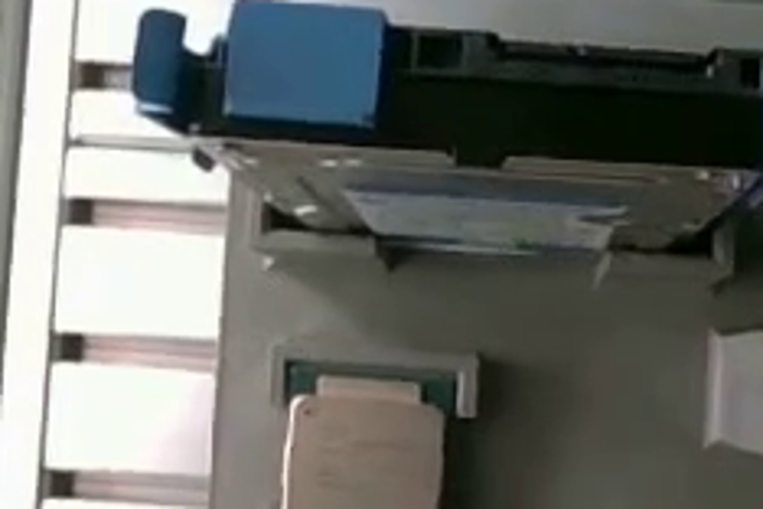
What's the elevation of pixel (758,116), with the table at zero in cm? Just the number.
15.5
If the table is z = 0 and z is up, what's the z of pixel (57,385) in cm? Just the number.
0.0
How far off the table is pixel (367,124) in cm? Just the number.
15.8
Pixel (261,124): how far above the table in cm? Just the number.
15.6
